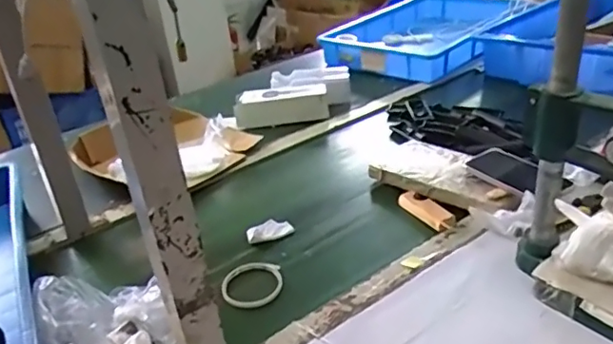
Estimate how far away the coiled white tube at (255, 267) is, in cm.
78.0
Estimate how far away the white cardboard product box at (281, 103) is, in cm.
122.9
